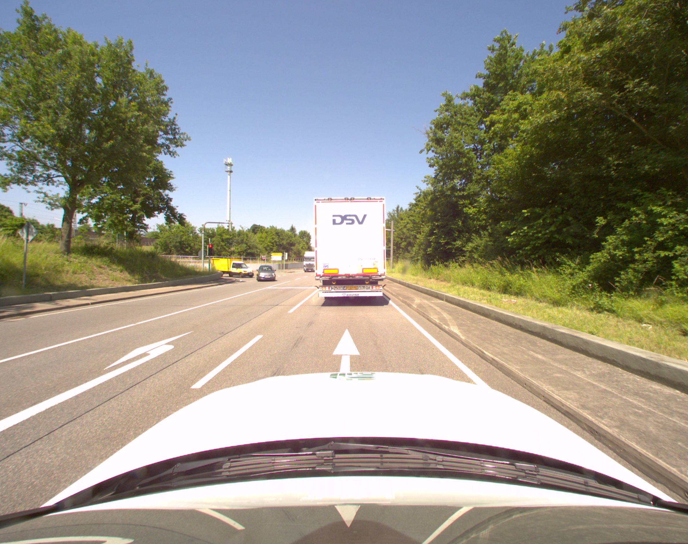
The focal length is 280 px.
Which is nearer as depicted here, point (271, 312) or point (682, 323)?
point (682, 323)

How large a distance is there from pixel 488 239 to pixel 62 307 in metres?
17.5

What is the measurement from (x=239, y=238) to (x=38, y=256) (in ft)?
164

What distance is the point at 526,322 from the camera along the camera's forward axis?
226 inches

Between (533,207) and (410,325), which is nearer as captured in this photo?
(410,325)

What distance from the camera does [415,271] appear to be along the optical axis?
76.3 feet

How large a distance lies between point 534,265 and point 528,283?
4.84 ft

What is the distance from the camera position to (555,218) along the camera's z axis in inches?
358

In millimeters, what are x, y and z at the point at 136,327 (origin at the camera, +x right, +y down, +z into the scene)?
(-5179, 1362, 7186)

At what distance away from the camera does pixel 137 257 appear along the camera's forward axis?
2146 centimetres

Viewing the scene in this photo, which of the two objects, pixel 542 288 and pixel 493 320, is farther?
pixel 542 288

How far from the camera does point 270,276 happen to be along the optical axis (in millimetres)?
26515

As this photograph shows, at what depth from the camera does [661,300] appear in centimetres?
554

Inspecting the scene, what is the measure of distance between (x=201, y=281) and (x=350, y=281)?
48.9ft

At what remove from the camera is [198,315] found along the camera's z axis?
895 cm

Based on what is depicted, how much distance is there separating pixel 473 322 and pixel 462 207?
1169 centimetres

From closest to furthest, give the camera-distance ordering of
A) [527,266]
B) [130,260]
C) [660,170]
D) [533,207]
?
[660,170] < [527,266] < [533,207] < [130,260]

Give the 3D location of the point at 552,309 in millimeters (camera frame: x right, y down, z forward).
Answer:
(5076, 887, 6780)

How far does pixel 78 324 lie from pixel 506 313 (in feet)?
35.9

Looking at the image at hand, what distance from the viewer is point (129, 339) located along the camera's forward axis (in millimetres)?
6127

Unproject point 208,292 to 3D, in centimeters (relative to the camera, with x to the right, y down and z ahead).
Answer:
(-813, 118, 1714)

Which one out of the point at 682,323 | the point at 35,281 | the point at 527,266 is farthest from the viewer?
the point at 35,281

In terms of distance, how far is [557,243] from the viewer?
946 centimetres
